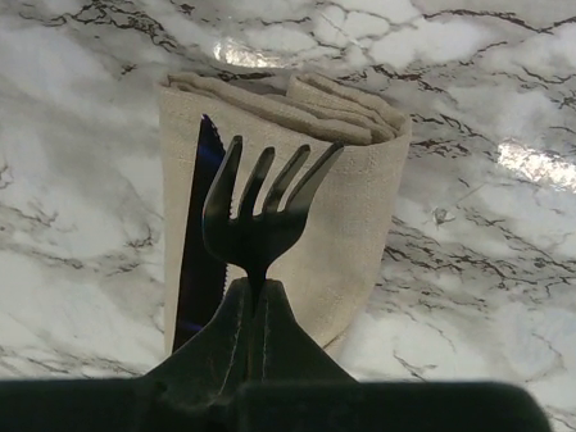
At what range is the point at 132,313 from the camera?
0.27 meters

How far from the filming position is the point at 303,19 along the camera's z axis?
0.17 metres

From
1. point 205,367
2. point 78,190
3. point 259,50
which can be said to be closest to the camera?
point 205,367

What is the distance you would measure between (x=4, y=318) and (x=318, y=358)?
0.29 meters

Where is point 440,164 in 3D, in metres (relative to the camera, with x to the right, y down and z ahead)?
(0.054, -0.018, 0.180)

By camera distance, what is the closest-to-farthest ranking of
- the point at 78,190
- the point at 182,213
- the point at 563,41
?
the point at 563,41
the point at 182,213
the point at 78,190

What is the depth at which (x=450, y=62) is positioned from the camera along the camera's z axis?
16.2cm

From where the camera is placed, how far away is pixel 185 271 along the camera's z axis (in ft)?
0.70

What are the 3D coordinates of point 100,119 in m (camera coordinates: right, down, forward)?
(-0.079, -0.040, 0.211)

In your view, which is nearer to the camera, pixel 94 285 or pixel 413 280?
pixel 413 280

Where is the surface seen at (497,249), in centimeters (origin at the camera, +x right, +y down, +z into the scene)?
(7.9, 1.3, 19.1)

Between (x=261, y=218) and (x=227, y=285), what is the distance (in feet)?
0.29

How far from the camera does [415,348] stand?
0.745ft

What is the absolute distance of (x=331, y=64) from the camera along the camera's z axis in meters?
0.17

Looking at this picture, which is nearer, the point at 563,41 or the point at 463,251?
the point at 563,41

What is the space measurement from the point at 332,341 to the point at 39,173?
6.22 inches

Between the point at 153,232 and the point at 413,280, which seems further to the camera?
the point at 153,232

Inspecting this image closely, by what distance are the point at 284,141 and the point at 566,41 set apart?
3.52 inches

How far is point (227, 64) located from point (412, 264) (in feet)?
0.35

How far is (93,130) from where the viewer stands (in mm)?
215

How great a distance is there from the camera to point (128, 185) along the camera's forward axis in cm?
22.5

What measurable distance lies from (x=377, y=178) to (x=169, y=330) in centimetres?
14.6

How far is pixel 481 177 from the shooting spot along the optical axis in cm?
17.9
